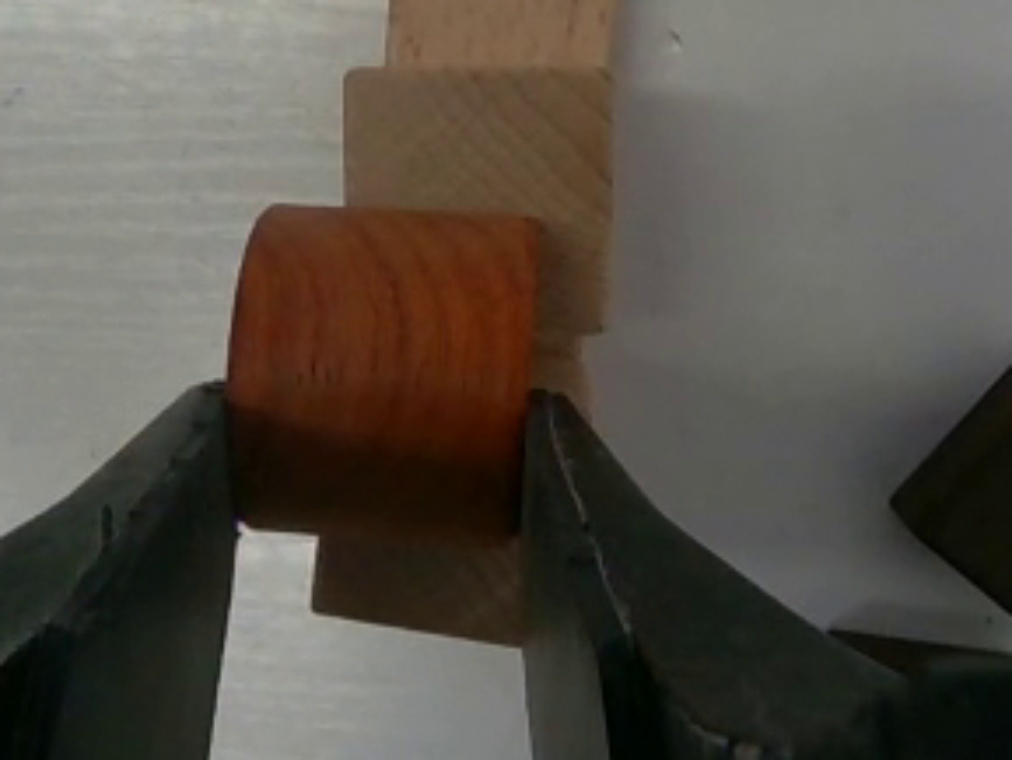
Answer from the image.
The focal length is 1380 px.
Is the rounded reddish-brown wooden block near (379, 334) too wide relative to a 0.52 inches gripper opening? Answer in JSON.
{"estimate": true}
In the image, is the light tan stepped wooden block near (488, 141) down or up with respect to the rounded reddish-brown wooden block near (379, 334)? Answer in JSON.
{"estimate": "up"}
